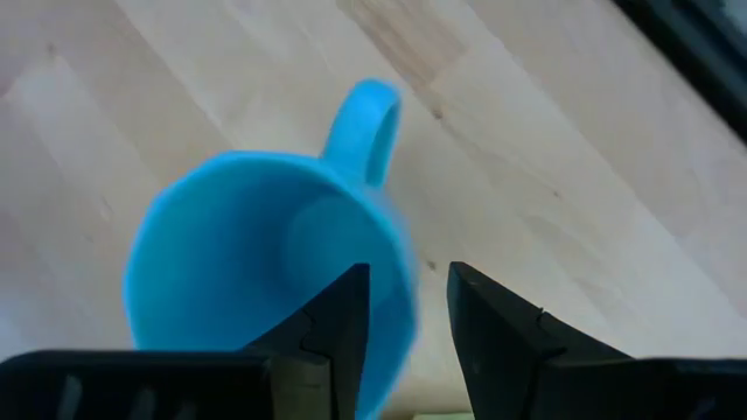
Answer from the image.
1. From the camera's perspective, should a hand pushing the light blue handled mug at 260,226 sideways toward the gripper start on its right or left side?
left
2. Would telling the robot to swing its gripper rightward in the camera frame send it away from it or toward it, with respect to the light blue handled mug at 260,226?
away from it
